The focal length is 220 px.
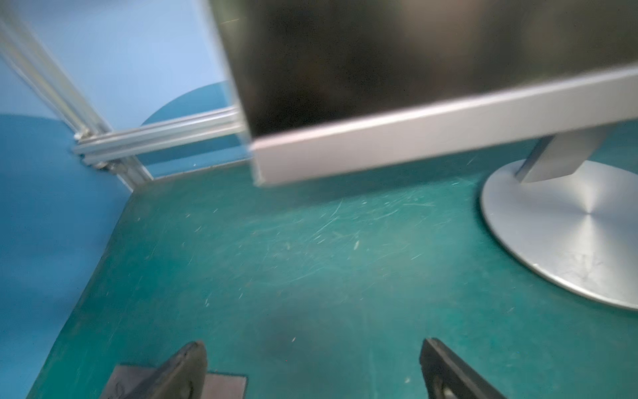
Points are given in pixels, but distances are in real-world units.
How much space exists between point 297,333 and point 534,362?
0.649ft

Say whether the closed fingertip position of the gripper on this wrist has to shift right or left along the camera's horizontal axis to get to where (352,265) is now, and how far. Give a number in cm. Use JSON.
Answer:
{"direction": "right", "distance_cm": 4.1}

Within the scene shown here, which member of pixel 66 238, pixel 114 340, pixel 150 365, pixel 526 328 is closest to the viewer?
pixel 526 328

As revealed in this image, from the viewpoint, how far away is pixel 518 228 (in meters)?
0.238

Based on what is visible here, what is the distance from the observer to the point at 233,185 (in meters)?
0.372

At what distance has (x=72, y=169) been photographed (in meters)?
0.329

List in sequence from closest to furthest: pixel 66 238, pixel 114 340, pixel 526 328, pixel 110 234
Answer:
pixel 526 328, pixel 114 340, pixel 66 238, pixel 110 234

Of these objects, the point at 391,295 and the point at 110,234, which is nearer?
the point at 391,295

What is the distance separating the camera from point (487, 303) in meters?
0.209

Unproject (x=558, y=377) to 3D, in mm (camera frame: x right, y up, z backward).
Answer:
(189, -119, -172)

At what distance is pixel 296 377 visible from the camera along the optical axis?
195 millimetres

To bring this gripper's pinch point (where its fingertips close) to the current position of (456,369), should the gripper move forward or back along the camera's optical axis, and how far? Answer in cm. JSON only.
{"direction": "back", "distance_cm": 2.7}

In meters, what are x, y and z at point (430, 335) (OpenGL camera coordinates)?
(0.103, -0.103, -0.200)

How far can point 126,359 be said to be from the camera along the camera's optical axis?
228 mm

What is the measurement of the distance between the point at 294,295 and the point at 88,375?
8.64 inches

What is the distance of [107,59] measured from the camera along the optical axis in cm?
31.5

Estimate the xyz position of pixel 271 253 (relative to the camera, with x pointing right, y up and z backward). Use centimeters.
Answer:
(-5.5, -4.9, -27.7)

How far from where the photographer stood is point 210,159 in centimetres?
42.8

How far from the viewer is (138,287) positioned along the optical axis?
0.278 m

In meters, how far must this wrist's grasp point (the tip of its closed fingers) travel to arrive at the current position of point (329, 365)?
0.128

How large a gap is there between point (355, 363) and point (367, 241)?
118mm

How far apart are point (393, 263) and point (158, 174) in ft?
1.491

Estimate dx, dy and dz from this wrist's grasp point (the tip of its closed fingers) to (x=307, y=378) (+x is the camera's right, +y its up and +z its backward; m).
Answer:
(-0.007, -0.084, -0.098)

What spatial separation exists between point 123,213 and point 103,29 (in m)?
0.244

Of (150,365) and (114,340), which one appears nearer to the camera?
(150,365)

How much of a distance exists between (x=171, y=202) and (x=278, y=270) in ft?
0.773

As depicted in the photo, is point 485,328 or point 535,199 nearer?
point 485,328
